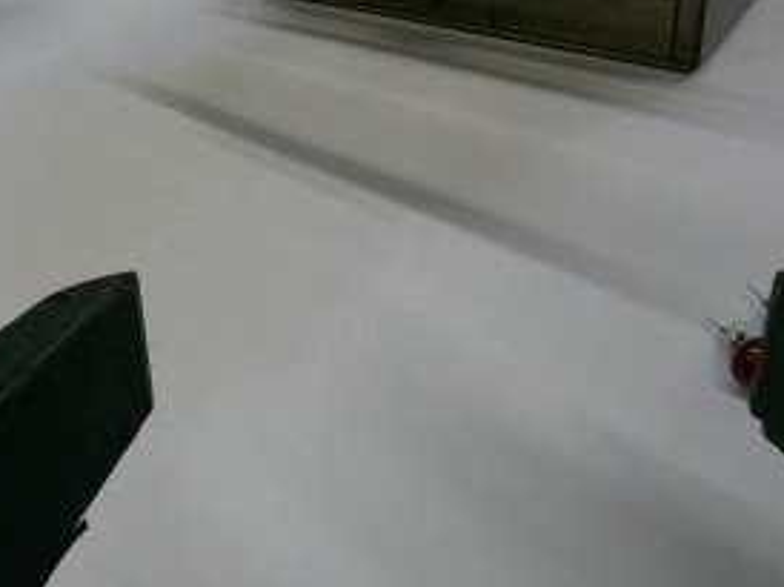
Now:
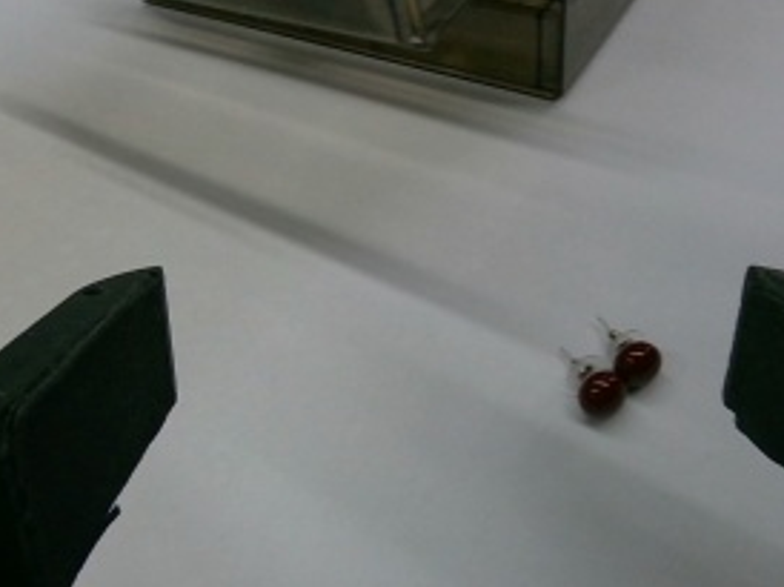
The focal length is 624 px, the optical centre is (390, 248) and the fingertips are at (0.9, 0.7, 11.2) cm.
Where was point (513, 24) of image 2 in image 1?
out of view
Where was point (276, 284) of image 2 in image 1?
[395, 249]
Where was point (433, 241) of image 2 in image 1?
[561, 210]
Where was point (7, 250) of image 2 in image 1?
[134, 215]
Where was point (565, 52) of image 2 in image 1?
[705, 20]
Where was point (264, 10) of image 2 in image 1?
out of view
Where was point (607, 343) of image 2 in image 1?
[758, 313]
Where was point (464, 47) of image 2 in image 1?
[591, 23]
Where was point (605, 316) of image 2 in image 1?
[755, 285]
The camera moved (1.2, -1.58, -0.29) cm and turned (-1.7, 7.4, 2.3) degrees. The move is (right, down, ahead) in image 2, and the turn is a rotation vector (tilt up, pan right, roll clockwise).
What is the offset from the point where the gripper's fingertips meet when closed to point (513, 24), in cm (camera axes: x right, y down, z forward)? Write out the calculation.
Match in image 1: out of view, so can't triangulate
Estimated depth ≈ 20.4 cm
Right of the camera = (x − centre x) × depth ÷ focal length = (513 − 390) × 20.4 ÷ 624 = 4.0 cm
Down from the camera = (y − centre y) × depth ÷ focal length = (24 − 248) × 20.4 ÷ 624 = -7.3 cm
Offset = (right, down, depth) − fingertips = (4.0, -7.3, 20.4) − (0.9, 0.7, 11.2) = (3.1, -8.0, 9.2) cm
Between the fingers? no
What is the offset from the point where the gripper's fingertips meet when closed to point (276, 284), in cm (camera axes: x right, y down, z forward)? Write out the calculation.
Match in image 1: (395, 249)
Lens distortion: small
Corrected for the turn = (395, 249) rotated by (1.7, -7.4, -2.3) degrees = (314, 232)
Shift in y = 232 − 284 = -52 px
Pixels from centre = 232 − 248 = -16 px
Depth = (focal length × move down − pixels from centre × move ahead) ÷ shift = (624 × (-1.58) − (-16) × (-0.29)) ÷ (-52) = (-985.92 − 4.64) ÷ (-52) = -990.56 ÷ (-52) = 19.0 cm
Right of the camera = (x − centre x) × depth ÷ focal length = (276 − 390) × 19.0 ÷ 624 = -3.5 cm
Down from the camera = (y − centre y) × depth ÷ focal length = (284 − 248) × 19.0 ÷ 624 = 1.1 cm
Offset = (right, down, depth) − fingertips = (-3.5, 1.1, 19.0) − (0.9, 0.7, 11.2) = (-4.4, 0.4, 7.8) cm
Between the fingers? no
